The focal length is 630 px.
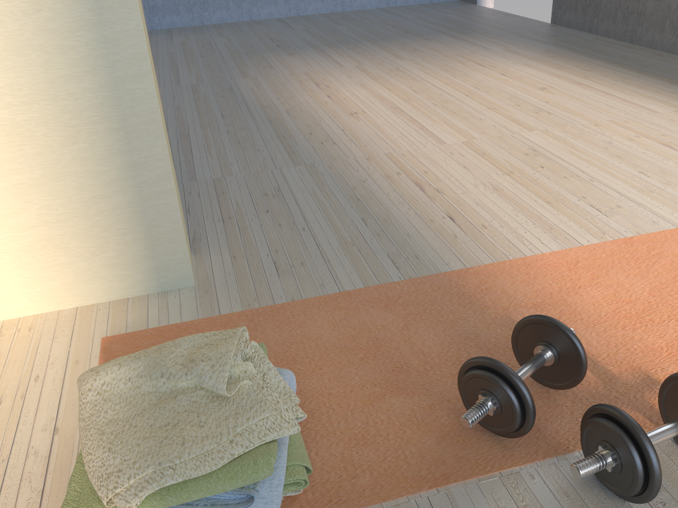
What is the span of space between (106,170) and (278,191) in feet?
2.92

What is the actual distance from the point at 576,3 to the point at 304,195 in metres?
3.72

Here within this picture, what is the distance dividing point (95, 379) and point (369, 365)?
0.60 m

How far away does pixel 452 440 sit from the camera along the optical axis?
125cm

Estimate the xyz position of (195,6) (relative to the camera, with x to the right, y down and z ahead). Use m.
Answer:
(-1.45, -2.49, 6.33)

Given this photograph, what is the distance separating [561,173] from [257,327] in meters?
1.43

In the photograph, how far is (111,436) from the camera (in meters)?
1.09

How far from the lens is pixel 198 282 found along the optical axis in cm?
186

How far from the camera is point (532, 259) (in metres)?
1.86

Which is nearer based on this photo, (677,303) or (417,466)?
(417,466)

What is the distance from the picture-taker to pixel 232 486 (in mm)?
1042

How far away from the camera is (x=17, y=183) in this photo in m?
1.59

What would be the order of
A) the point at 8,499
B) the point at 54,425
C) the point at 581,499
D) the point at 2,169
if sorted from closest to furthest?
1. the point at 581,499
2. the point at 8,499
3. the point at 54,425
4. the point at 2,169

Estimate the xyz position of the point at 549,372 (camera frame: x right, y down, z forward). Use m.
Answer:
(0.45, 0.26, 1.34)

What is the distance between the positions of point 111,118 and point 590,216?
1519 millimetres

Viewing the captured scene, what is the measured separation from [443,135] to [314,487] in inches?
82.1

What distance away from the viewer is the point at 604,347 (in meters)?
1.48

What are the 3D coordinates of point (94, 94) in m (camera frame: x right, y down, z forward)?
(-0.60, -0.39, 1.54)

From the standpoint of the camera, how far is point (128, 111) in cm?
158

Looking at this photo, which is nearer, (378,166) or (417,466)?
(417,466)

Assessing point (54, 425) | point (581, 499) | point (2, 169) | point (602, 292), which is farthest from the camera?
point (602, 292)

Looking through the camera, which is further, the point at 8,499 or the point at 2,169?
the point at 2,169

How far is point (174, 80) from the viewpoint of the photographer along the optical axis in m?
4.25
